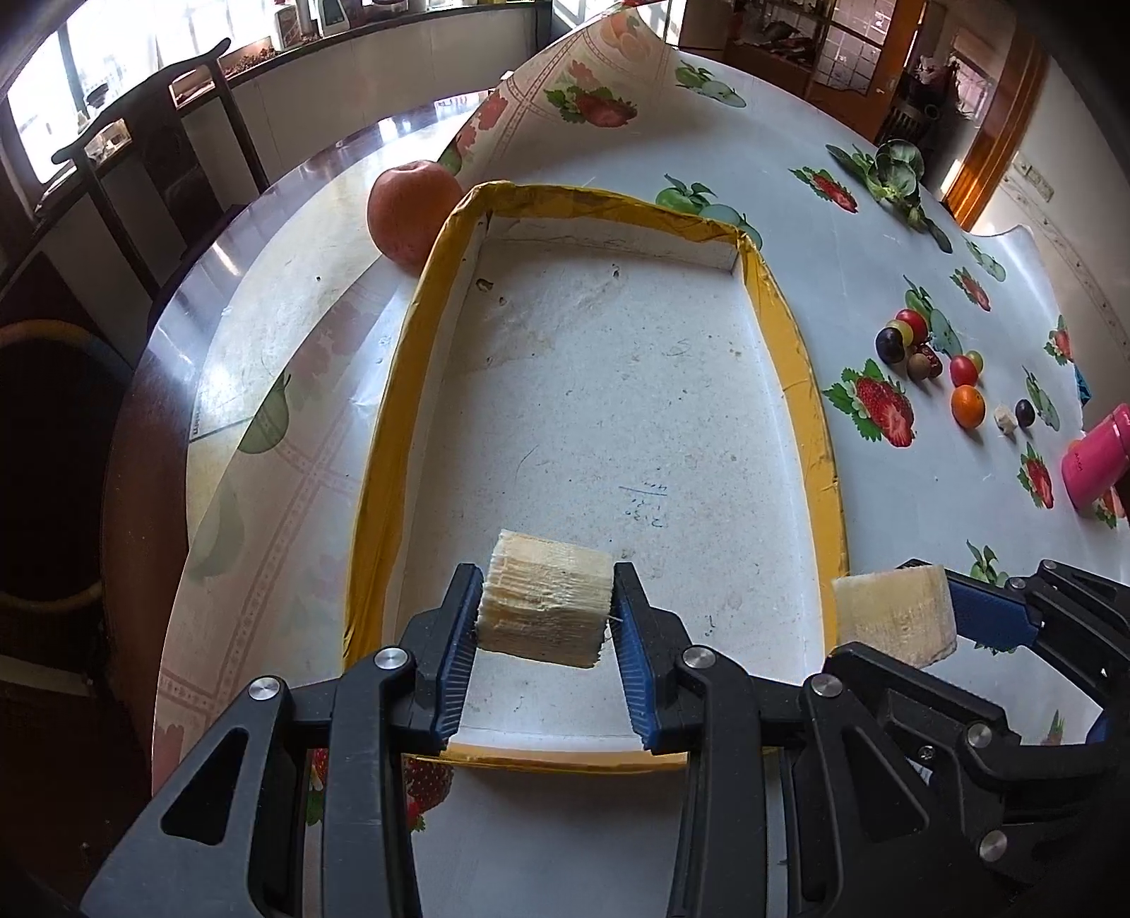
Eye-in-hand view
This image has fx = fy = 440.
If the two objects were actually the same size, which would look bigger in the image, the pale ribbed sugarcane chunk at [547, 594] or the large orange-red fruit at [414, 199]?
=> the pale ribbed sugarcane chunk
Suppose the image is a map with north at the bottom. Is the pale ribbed sugarcane chunk north of the large orange-red fruit at [414, 199]?
=> yes
If you ran a tape measure from the lens to each object, which of the pale ribbed sugarcane chunk or the large orange-red fruit at [414, 199] would give the larger reading?
=> the large orange-red fruit
